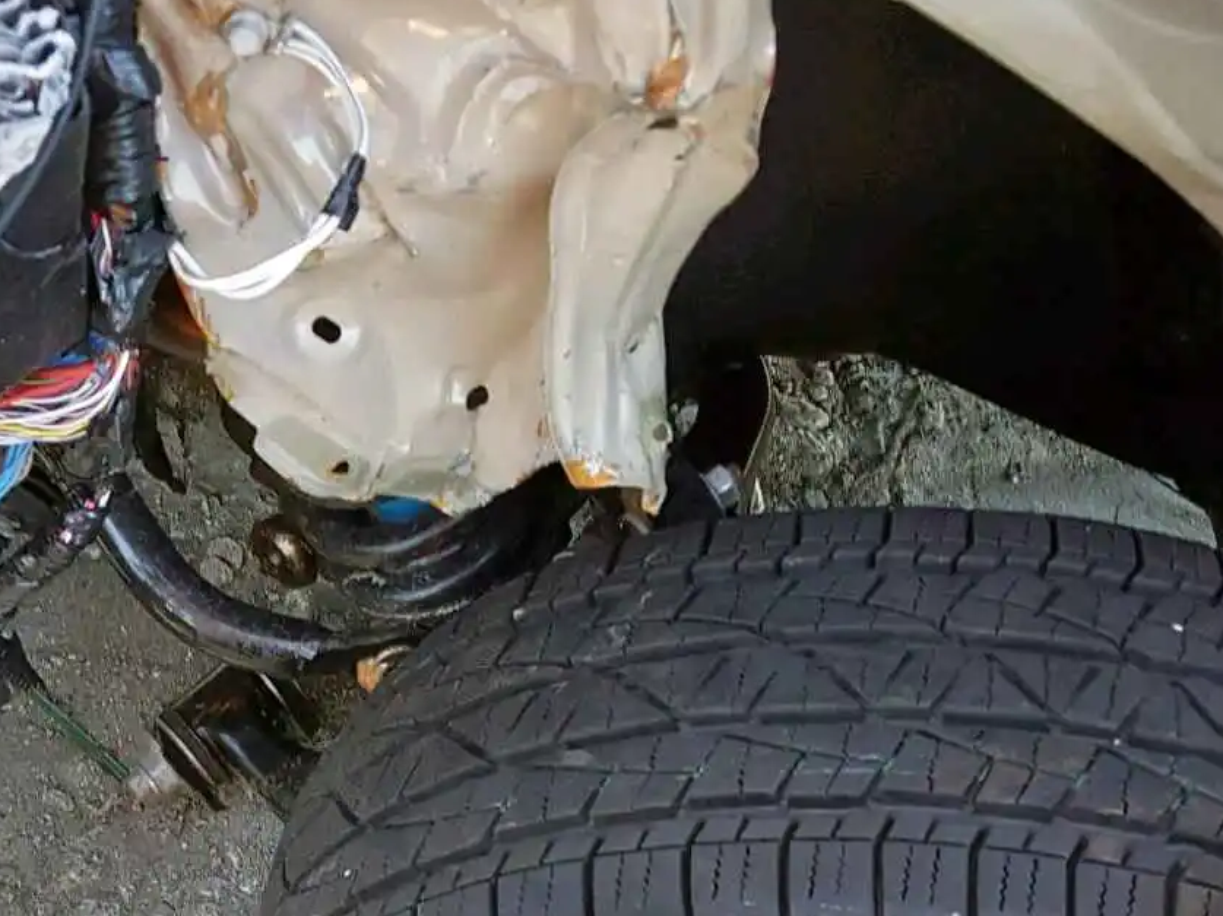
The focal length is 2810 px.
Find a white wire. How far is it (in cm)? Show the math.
Pixel: (325, 218)
Opposite edges: (241, 300), (336, 54)
Apparent size = √((336 - 241)² + (300 - 54)²) = 264 px
Physical size ≈ 10.2 cm
Depth = focal length · physical size / apparent size = 2810 · 10.2 / 264 = 108.6 cm
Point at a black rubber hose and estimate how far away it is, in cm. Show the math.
Pixel: (211, 601)
Opposite edges: (103, 531), (335, 659)
Apparent size = √((335 - 103)² + (659 - 531)²) = 265 px
Physical size ≈ 13.1 cm
Depth = focal length · physical size / apparent size = 2810 · 13.1 / 265 = 138.9 cm
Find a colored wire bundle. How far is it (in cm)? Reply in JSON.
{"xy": [56, 398], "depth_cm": 117.4}
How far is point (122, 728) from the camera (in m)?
1.839
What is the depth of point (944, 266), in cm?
131.6
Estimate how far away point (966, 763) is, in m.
1.085
